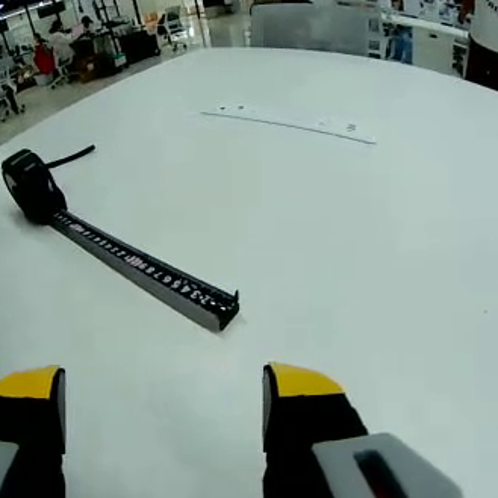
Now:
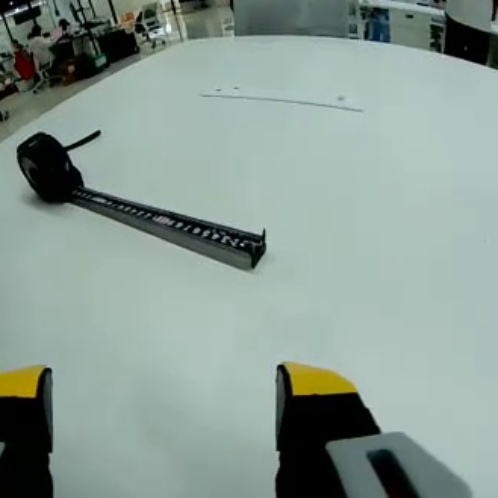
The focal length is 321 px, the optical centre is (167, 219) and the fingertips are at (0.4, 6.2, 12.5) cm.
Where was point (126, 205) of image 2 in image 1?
[102, 237]
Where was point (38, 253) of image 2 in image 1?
[17, 276]
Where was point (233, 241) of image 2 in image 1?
[203, 297]
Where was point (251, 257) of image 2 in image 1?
[219, 319]
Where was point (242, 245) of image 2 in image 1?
[212, 305]
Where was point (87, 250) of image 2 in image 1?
[58, 283]
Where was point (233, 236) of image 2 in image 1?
[204, 292]
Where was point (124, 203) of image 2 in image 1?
[101, 235]
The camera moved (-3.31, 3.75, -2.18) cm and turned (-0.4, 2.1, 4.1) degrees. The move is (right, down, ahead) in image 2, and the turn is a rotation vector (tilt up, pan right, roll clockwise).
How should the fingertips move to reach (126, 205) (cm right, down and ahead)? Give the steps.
In image 1: (102, 237)
Lens distortion: small
Without the rotation = (102, 237) rotated by (0.4, -2.1, -4.1) degrees = (91, 240)
Parallax in x = 91 − 126 = -35 px
Pixels from centre = 91 − 167 = -76 px
Depth = (focal length × move right − pixels from centre × move ahead) / parallax = (321 × (-3.31) − (-76) × (-2.18)) / (-35) = (-1062.51 − 165.68) / (-35) = -1228.19 / (-35) = 35.1 cm
Right of the camera = (x − centre x) × depth / focal length = (126 − 167) × 35.1 / 321 = -4.5 cm
Down from the camera = (y − centre y) × depth / focal length = (205 − 219) × 35.1 / 321 = -1.5 cm
Offset = (right, down, depth) − fingertips = (-4.5, -1.5, 35.1) − (0.4, 6.2, 12.5) = (-4.9, -7.7, 22.6) cm
Would closing now pinch that exact spot? no
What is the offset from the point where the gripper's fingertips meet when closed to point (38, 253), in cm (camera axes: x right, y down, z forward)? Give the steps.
In image 1: (17, 276)
Lens distortion: too large to triangulate
Estimated depth ≈ 33.9 cm
Right of the camera ≈ -14.4 cm
Down from the camera ≈ 3.9 cm
Offset = (right, down, depth) − fingertips = (-14.4, 3.9, 33.9) − (0.4, 6.2, 12.5) = (-14.8, -2.3, 21.4) cm
Would closing now pinch that exact spot? no
